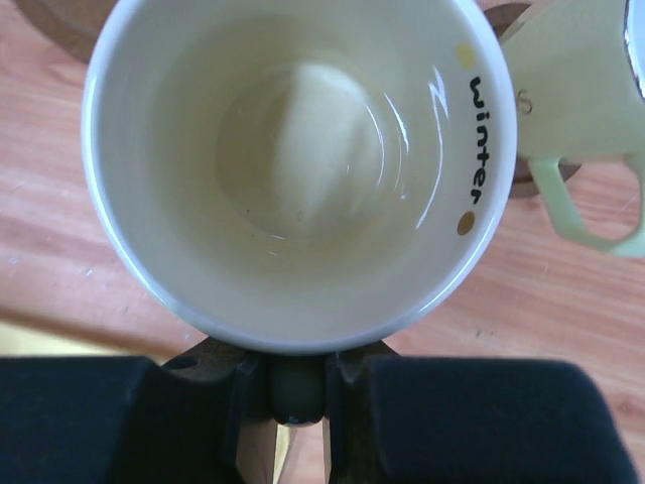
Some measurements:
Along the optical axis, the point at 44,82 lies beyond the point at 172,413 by 16.5 cm.
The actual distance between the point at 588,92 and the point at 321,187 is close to 9.8 cm.
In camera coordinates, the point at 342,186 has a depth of 15.3 cm.
